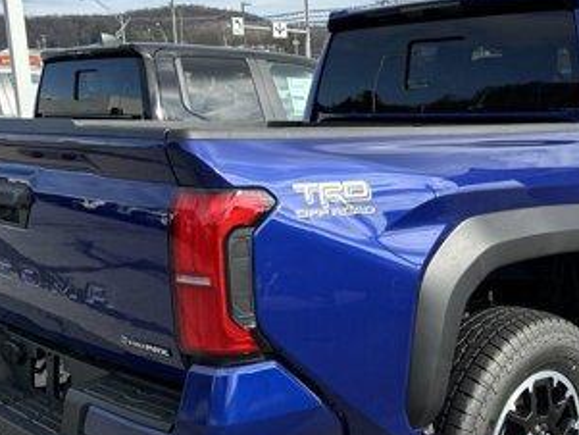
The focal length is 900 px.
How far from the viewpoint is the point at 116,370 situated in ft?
8.74

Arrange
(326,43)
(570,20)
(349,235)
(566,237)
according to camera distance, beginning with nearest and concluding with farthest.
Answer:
(349,235), (566,237), (570,20), (326,43)

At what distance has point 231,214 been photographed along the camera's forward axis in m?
2.17

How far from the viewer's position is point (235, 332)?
7.22 ft

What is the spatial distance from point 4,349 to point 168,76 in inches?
152

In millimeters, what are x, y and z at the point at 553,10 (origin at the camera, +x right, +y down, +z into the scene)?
(1018, -799, 3444)

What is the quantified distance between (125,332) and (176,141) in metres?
0.60

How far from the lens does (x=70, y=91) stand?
7.36 m

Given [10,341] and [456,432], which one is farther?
[10,341]

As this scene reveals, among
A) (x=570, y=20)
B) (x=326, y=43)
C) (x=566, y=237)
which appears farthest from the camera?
(x=326, y=43)

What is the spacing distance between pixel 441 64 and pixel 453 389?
1710 mm

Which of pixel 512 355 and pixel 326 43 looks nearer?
pixel 512 355

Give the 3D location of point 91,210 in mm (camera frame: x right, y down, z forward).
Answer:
(-531, -16, 2502)

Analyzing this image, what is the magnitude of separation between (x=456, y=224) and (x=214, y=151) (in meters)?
0.80

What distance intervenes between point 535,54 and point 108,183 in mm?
1869

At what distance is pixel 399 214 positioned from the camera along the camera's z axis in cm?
245

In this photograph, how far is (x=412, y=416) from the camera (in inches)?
98.1

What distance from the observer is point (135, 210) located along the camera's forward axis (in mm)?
2346

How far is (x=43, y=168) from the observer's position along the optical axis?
274cm

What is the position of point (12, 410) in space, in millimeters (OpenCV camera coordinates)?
(-865, 610, 2896)

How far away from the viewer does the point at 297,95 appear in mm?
7676

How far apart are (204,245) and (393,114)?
6.95ft
